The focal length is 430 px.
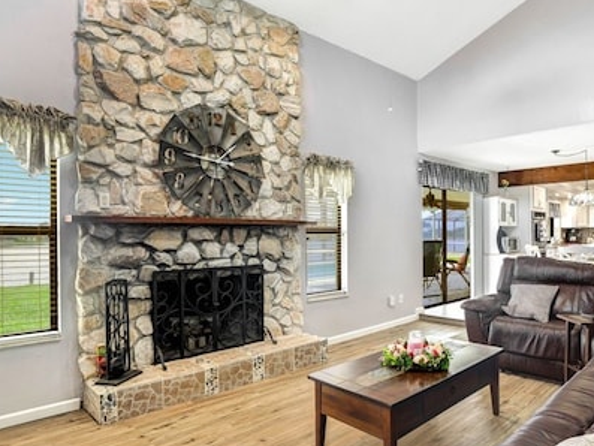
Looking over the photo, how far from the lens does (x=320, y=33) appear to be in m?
4.95

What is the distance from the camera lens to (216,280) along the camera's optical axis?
13.1 feet

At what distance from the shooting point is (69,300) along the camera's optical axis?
3.44m

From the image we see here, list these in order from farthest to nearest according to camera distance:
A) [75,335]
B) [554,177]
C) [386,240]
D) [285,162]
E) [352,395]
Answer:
[554,177] > [386,240] > [285,162] > [75,335] > [352,395]

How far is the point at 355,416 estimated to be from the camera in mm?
2221

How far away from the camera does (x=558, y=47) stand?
4681mm

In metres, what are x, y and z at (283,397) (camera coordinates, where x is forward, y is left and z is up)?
(3.42, 0.09, -1.39)

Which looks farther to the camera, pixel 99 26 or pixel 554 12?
pixel 554 12

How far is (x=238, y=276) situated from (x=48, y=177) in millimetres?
1683

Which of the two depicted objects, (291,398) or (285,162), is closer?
(291,398)

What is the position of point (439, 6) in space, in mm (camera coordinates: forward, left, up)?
(4791, -1642, 2469)

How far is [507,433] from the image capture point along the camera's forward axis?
255cm

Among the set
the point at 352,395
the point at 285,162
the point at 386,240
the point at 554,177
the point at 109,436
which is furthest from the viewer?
the point at 554,177

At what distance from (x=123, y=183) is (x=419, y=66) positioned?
4.16 m

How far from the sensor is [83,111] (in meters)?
3.51

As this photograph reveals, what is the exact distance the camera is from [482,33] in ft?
17.6

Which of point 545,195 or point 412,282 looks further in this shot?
point 545,195

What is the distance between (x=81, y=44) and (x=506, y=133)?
4533mm

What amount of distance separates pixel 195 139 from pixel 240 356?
1960 millimetres

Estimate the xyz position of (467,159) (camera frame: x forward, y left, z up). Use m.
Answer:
(6.56, -2.74, 1.02)

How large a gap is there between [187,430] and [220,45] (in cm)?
331

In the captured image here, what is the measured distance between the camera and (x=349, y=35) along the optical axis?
5005mm

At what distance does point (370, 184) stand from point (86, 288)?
11.0 feet
